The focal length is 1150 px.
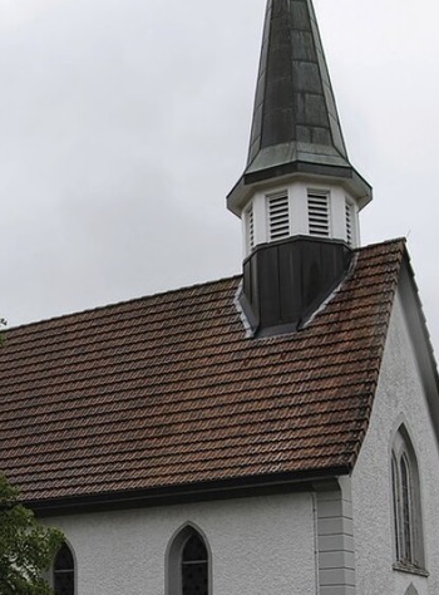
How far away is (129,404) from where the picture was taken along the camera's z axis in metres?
20.4

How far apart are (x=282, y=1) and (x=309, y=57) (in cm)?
143

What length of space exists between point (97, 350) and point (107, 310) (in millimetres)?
1287

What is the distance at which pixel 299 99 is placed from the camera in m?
22.1

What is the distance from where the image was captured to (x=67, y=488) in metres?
19.1

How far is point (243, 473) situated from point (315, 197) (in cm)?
628

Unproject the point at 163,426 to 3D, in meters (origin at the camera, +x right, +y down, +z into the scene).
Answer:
(-0.94, 2.16, 19.34)

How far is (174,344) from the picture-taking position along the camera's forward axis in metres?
21.5

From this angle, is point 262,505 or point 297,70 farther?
point 297,70

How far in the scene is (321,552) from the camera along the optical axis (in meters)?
16.4

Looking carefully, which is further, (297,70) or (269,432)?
(297,70)

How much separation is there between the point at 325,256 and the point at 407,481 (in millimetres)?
4195

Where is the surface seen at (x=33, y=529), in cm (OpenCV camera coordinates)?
(-236, 293, 1446)

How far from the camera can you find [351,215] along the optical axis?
71.6ft

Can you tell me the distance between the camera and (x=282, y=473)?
16.6 meters

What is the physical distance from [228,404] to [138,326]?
4323mm

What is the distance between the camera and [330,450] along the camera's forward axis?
16548 mm

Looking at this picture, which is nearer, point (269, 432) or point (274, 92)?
point (269, 432)

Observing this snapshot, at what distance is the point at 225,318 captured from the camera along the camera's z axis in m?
21.3

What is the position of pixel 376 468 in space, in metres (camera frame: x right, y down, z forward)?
(2.47, 2.69, 18.19)

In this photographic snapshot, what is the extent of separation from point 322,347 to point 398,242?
259cm
